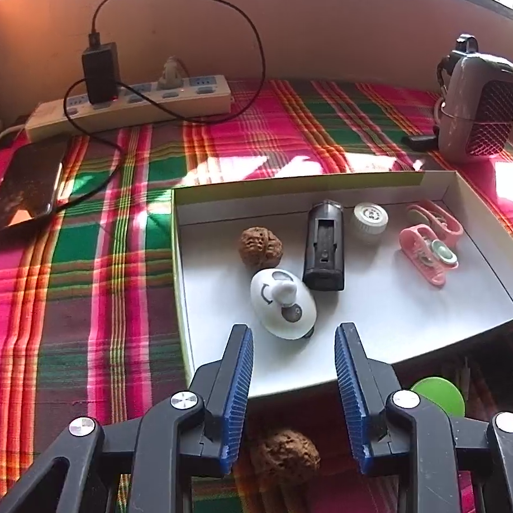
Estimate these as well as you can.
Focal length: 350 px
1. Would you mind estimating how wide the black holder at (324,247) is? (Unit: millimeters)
24 mm or so.
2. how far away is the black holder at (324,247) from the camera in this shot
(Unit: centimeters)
It's about 21.9 cm away.
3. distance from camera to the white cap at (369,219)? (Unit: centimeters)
It's roughly 24.5 cm from the lens.
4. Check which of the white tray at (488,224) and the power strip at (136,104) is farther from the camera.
The power strip is the more distant one.
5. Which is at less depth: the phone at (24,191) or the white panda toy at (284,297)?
That's the white panda toy.
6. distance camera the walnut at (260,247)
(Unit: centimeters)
20.9 cm or so.
